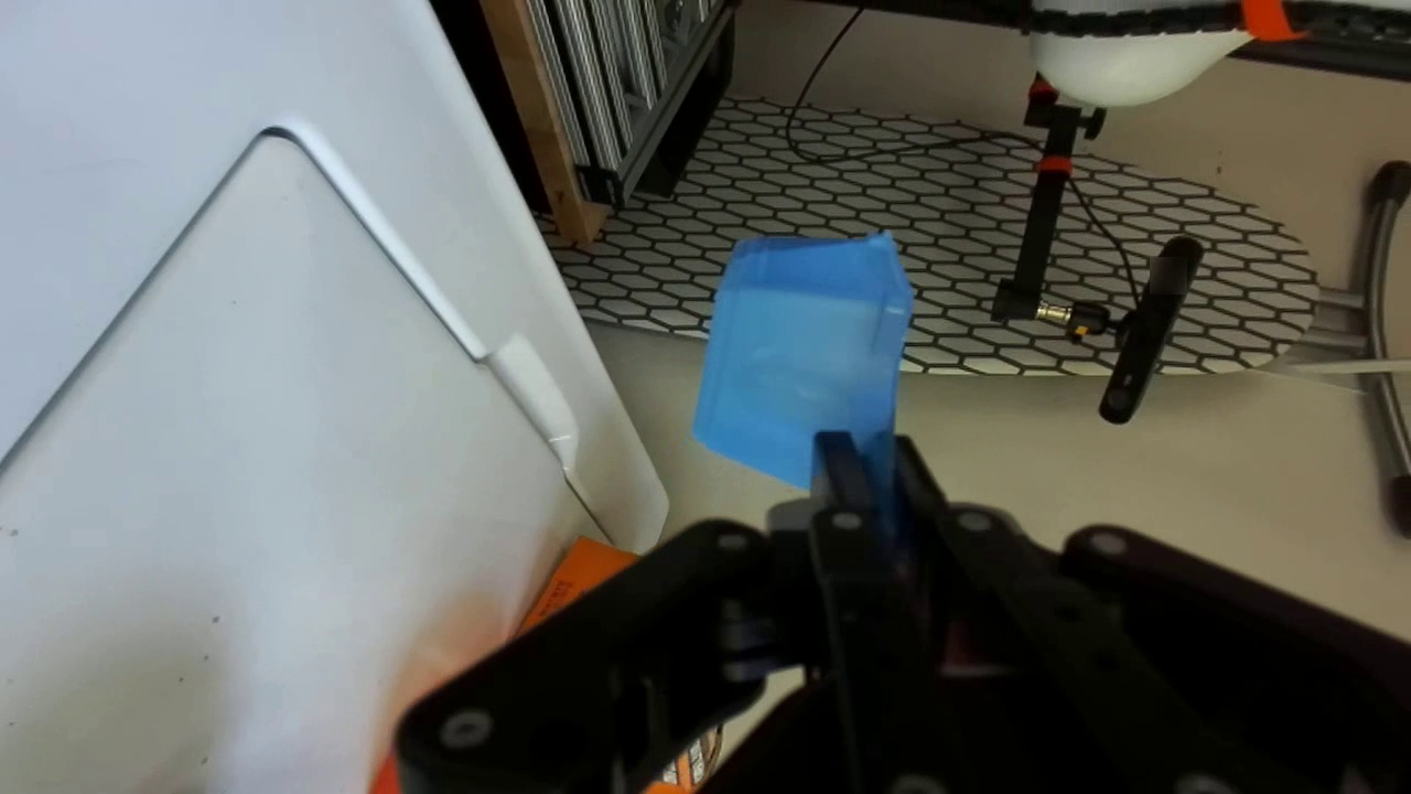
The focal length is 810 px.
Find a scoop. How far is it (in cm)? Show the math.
Location: (803, 354)
Opposite edges: (788, 483), (818, 239)
Span in pixels = √((818 − 788)² + (483 − 239)²) = 246 px
Actual span ≈ 5.5 cm
Depth = focal length × actual span ÷ span in pixels = 810 × 5.5 ÷ 246 = 18.1 cm
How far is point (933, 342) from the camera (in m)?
0.871
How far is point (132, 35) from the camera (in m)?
0.227
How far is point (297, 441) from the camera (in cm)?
32.1
